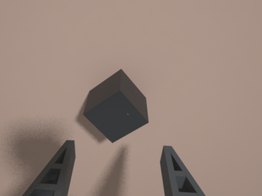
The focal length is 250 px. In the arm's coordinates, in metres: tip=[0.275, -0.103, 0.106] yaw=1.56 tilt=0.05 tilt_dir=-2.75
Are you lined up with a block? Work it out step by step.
Block: pixel (116, 106)
Going straight down, the gripper lands at: (119, 123)
Offset right in the picture ≈ -0.002 m
Offset up in the picture ≈ 0.013 m
Picture right, in the arm's axes = (cos(yaw), sin(yaw)) = (cos(1.56), sin(1.56)) = (0.011, 1.000)
Picture up, in the arm's axes = (-sin(yaw), cos(yaw)) = (-1.000, 0.011)
Move = offset right × picture right + offset up × picture up = -0.002 × (0.011, 1.000) + 0.013 × (-1.000, 0.011) = (-0.013, -0.002) m
New position = tip + move = (0.275, -0.103) + (-0.013, -0.002) = (0.262, -0.105) m
Length of the move = √((-0.013)² + (-0.002)²) = 0.013 m
Lined up (within 0.02 m)? 0.013 < 0.02, so yes
